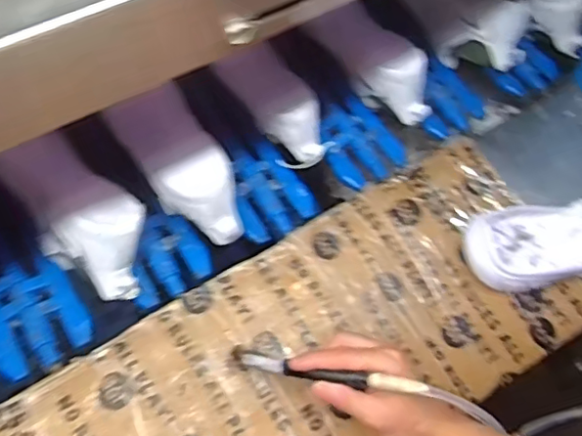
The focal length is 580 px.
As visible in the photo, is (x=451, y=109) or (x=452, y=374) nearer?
(x=452, y=374)

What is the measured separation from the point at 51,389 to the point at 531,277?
0.494 metres

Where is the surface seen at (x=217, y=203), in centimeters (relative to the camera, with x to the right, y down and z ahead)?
(-7.6, -1.6, 62.0)

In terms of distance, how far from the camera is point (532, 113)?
73.4cm

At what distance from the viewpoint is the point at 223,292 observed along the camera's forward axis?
0.616 meters

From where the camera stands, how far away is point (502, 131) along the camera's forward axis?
2.459 feet

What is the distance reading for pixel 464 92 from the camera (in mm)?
803

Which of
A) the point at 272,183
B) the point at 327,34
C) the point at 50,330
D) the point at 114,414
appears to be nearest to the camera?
the point at 114,414

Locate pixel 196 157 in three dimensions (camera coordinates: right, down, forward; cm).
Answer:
(-9.8, -6.4, 61.1)

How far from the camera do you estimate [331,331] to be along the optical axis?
60.5 centimetres

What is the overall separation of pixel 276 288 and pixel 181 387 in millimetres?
134

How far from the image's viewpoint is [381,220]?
659 mm

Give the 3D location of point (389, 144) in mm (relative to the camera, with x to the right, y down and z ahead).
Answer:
(128, -96, 736)

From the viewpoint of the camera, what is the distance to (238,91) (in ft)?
2.321

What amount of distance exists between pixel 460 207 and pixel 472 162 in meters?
0.062

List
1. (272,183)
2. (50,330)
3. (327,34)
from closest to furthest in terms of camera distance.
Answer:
(50,330)
(272,183)
(327,34)

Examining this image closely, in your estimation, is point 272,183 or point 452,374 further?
point 272,183

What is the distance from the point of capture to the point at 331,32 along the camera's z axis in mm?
771

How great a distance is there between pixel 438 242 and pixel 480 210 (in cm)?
7.4

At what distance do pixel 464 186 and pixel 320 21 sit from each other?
293 millimetres

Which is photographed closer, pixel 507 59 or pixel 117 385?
pixel 117 385

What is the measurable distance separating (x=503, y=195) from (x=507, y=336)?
6.68 inches

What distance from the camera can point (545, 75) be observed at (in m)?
0.810
